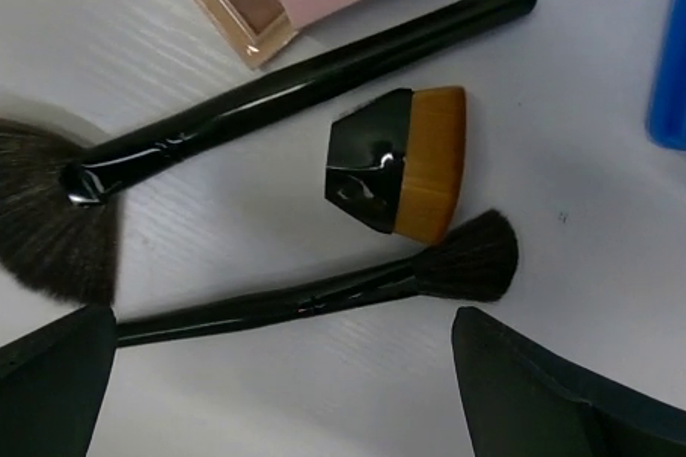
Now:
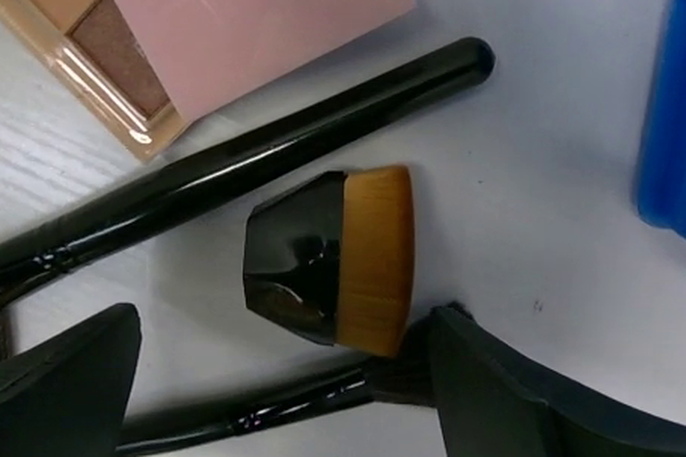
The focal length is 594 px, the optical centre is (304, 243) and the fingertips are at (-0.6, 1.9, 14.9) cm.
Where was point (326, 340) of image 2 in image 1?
[386, 227]
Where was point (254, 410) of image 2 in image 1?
[314, 298]
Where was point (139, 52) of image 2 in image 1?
out of view
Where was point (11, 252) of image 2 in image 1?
[133, 142]
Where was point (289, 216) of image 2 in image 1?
[366, 122]
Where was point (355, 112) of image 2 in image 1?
[423, 35]
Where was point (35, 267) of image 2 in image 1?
[152, 156]
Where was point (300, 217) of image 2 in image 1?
[375, 124]
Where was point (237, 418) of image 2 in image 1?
[298, 304]
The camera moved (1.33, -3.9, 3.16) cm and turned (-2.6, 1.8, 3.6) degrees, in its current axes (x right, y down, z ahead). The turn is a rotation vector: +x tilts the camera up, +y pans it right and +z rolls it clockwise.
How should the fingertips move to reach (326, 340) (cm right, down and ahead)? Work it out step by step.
Same point in image 1: (386, 227)
Lens distortion: small
Corrected for the turn = (386, 227) rotated by (2.6, -1.8, -3.6) degrees = (365, 196)
Shift in y = 196 - 340 = -144 px
Pixels from centre = 196 - 243 = -47 px
Depth = (focal length * move down - pixels from centre * move ahead) / shift = (594 * (-3.9) - (-47) * 3.16) / (-144) = (-2316.6 - (-148.52)) / (-144) = -2168.08 / (-144) = 15.1 cm
Right of the camera = (x - centre x) * depth / focal length = (326 - 304) * 15.1 / 594 = 0.6 cm
Down from the camera = (y - centre y) * depth / focal length = (340 - 243) * 15.1 / 594 = 2.5 cm
From the fingertips = (right, down, depth) - fingertips = (0.6, 2.5, 15.1) - (-0.6, 1.9, 14.9) = (1.2, 0.6, 0.2) cm
Is that point where the fingertips would close? yes
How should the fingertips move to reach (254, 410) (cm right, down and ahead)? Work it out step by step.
Same point in image 1: (314, 298)
Lens distortion: small
Corrected for the turn = (314, 298) rotated by (2.6, -1.8, -3.6) degrees = (298, 271)
Shift in y = 271 - 410 = -139 px
Pixels from centre = 271 - 243 = 28 px
Depth = (focal length * move down - pixels from centre * move ahead) / shift = (594 * (-3.9) - 28 * 3.16) / (-139) = (-2316.6 - 88.48) / (-139) = -2405.08 / (-139) = 17.3 cm
Right of the camera = (x - centre x) * depth / focal length = (254 - 304) * 17.3 / 594 = -1.5 cm
Down from the camera = (y - centre y) * depth / focal length = (410 - 243) * 17.3 / 594 = 4.9 cm
From the fingertips = (right, down, depth) - fingertips = (-1.5, 4.9, 17.3) - (-0.6, 1.9, 14.9) = (-0.9, 3.0, 2.4) cm
Is that point where the fingertips would close? no
